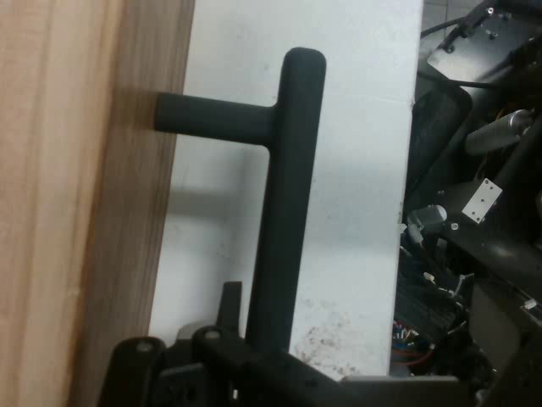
distance from camera to point [356, 81]? Give it in centimeters.
Close to 25.6 cm.
How far into the scene is point [204, 165], counting from the camera? Give it in centimeters.
25.1 cm.
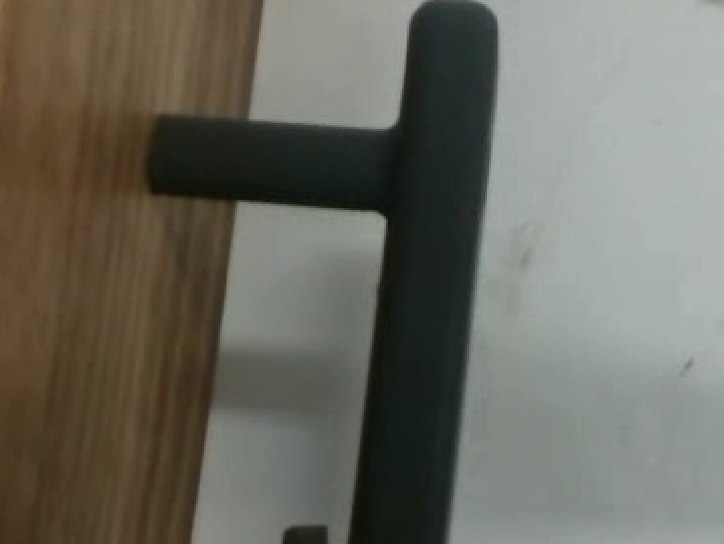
distance from camera to point [491, 499]? Give it in centimeters.
Close to 24.9 cm.
How far into the scene is point [723, 60], counting from the camera? Give it in centimeters.
26.3 cm.
